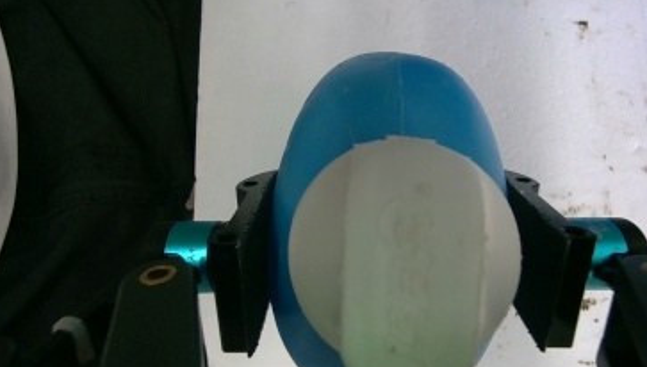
**Is it the cap @ (401,262) or the blue bottle @ (393,113) that's farther from the camera?
a. the cap
b. the blue bottle**
b.

**Could you estimate how far the surface at (16,225) is from the camera?
a. 0.538 metres
b. 0.262 metres**
b.

**How far does the camera sit from the surface at (417,86)?
a. 0.045 metres
b. 0.024 metres
c. 0.158 metres
d. 0.084 metres**
d.

**Between the surface at (318,212) and the surface at (334,47), which is further from where the shot was taken?
a. the surface at (318,212)
b. the surface at (334,47)**
b.

**between the surface at (621,341) and the surface at (61,72) which is further from camera
a. the surface at (61,72)
b. the surface at (621,341)**
a.

**camera to the surface at (551,362) distance pls
a. 0.367 metres
b. 0.225 metres
c. 0.599 metres**
b.

